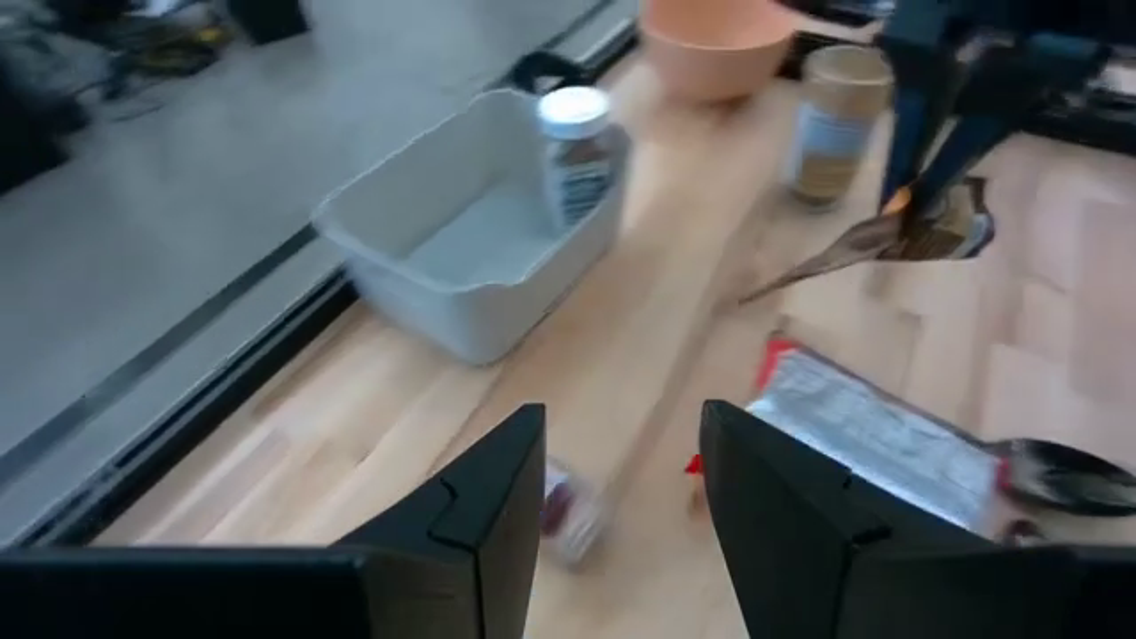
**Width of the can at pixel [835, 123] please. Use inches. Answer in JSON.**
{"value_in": 2.0}

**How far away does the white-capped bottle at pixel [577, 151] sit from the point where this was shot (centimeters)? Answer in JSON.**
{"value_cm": 38.2}

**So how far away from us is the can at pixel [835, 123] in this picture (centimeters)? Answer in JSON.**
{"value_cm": 40.7}

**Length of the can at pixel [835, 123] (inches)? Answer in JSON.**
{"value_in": 4.5}

